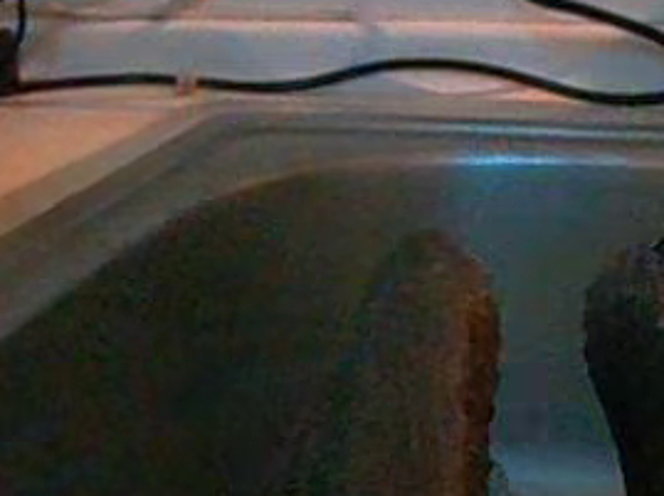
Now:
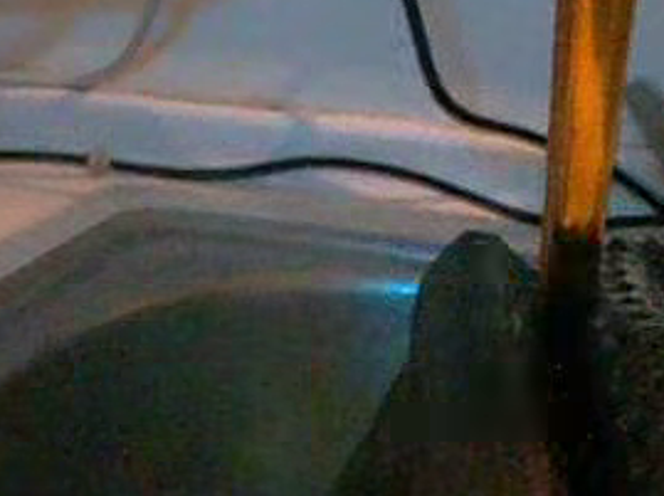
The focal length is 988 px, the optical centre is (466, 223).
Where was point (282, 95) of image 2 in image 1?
[355, 4]
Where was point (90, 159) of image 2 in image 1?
[177, 79]
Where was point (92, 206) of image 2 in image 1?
[181, 116]
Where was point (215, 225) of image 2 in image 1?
[303, 122]
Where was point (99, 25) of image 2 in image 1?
out of view
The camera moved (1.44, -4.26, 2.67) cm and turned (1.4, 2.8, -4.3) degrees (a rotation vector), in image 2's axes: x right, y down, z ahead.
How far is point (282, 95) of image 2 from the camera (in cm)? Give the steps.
In image 1: (355, 4)
Lens distortion: small
With the camera's turn undone = (355, 4) rotated by (-1.4, -2.8, 4.3) degrees = (322, 18)
Disparity in y = 18 - 95 = -77 px
Pixels from centre = 18 - 223 = -205 px
Depth = (focal length * move down - pixels from centre * move ahead) / disparity = (988 * (-4.26) - (-205) * 2.67) / (-77) = (-4208.88 - (-547.35)) / (-77) = -3661.53 / (-77) = 47.6 cm
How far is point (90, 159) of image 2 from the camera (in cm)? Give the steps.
In image 1: (177, 79)
Lens distortion: small
With the camera's turn undone = (177, 79) rotated by (-1.4, -2.8, 4.3) degrees = (136, 78)
Disparity in y = 78 - 159 = -81 px
Pixels from centre = 78 - 223 = -145 px
Depth = (focal length * move down - pixels from centre * move ahead) / disparity = (988 * (-4.26) - (-145) * 2.67) / (-81) = (-4208.88 - (-387.15)) / (-81) = -3821.73 / (-81) = 47.2 cm
